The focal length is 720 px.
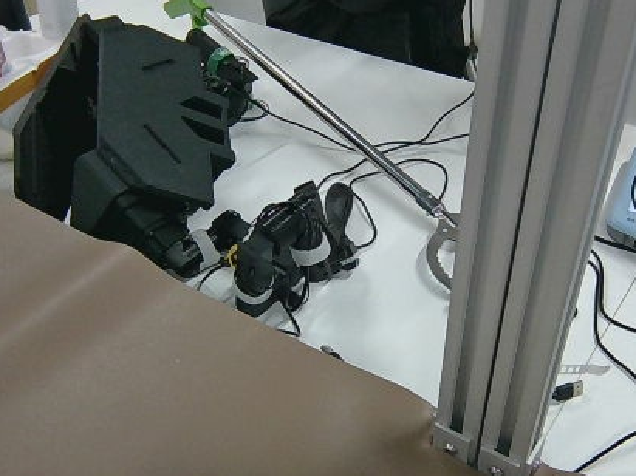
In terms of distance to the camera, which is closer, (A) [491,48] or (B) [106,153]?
(A) [491,48]

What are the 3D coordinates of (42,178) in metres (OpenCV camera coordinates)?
(-0.280, -0.060, 0.756)

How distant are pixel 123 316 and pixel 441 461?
0.28 metres

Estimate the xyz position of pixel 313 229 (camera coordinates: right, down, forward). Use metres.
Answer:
(-0.004, -0.008, 0.680)

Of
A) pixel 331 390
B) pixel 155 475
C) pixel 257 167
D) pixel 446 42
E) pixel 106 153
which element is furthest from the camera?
pixel 446 42

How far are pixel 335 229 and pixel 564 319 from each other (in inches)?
15.71

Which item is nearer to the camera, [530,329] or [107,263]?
[530,329]

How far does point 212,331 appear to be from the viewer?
1.847ft

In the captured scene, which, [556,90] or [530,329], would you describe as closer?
[556,90]

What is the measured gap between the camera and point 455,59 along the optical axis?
57.95 inches

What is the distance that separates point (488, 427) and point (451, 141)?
631 mm

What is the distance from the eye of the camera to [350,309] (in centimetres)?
72.9

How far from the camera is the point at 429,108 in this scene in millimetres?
1076

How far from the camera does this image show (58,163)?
2.562 feet

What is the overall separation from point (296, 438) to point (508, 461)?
0.14 metres

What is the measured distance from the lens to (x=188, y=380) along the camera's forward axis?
1.716 ft

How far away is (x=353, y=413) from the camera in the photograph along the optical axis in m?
0.49

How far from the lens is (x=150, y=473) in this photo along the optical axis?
1.516 feet

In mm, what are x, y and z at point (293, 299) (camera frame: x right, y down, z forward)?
(-25, 62, 730)

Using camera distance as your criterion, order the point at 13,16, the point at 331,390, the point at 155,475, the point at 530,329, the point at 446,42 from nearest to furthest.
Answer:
the point at 530,329 → the point at 155,475 → the point at 331,390 → the point at 13,16 → the point at 446,42

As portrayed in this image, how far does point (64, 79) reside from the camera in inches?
33.45

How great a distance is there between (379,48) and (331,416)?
106.1cm

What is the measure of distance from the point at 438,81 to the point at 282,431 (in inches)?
31.64
